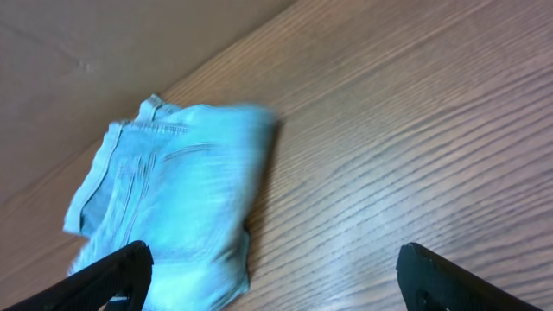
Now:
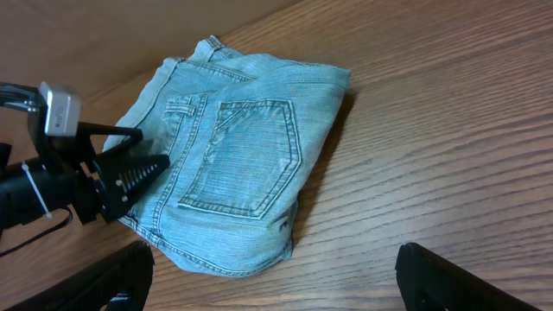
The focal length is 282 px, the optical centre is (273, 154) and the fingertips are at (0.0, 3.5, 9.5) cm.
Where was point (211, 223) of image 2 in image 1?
[165, 271]
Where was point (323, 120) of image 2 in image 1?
[252, 156]
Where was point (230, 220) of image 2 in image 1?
[178, 265]
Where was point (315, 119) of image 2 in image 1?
[245, 156]
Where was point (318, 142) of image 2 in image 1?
[251, 176]
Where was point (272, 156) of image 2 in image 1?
[210, 196]
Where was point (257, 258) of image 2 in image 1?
[211, 297]
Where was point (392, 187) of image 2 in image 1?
[327, 204]
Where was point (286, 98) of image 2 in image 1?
[218, 141]
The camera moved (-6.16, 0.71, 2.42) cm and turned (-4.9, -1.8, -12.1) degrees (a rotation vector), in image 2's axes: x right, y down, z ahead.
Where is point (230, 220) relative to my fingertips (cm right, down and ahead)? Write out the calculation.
In image 1: (178, 265)
Lens distortion: small
Without the rotation = (178, 265) rotated by (4.9, 1.8, 12.1) degrees = (172, 217)
Disparity in x = 172 - 230 = -58 px
Pixels from centre = 172 - 273 = -101 px
Depth = (focal length × move right - pixels from centre × move ahead) / disparity = (282 × (-6.16) - (-101) × 2.42) / (-58) = (-1737.12 - (-244.42)) / (-58) = -1492.7 / (-58) = 25.7 cm
Right of the camera = (x - centre x) × depth / focal length = (230 - 273) × 25.7 / 282 = -3.9 cm
Down from the camera = (y - centre y) × depth / focal length = (220 - 154) × 25.7 / 282 = 6.0 cm
Offset = (right, down, depth) - fingertips = (-3.9, 6.0, 25.7) - (0.0, 3.5, 9.5) = (-3.9, 2.5, 16.2) cm
Between the fingers? no
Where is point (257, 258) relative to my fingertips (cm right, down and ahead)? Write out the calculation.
In image 1: (211, 297)
Lens distortion: small
Without the rotation = (211, 297) rotated by (4.9, 1.8, 12.1) degrees = (197, 253)
Disparity in x = 197 - 257 = -60 px
Pixels from centre = 197 - 273 = -76 px
Depth = (focal length × move right - pixels from centre × move ahead) / disparity = (282 × (-6.16) - (-76) × 2.42) / (-60) = (-1737.12 - (-183.92)) / (-60) = -1553.2 / (-60) = 25.9 cm
Right of the camera ≈ -1.6 cm
Down from the camera ≈ 9.7 cm
Offset = (right, down, depth) - fingertips = (-1.6, 9.7, 25.9) - (0.0, 3.5, 9.5) = (-1.6, 6.2, 16.4) cm
Between the fingers? no
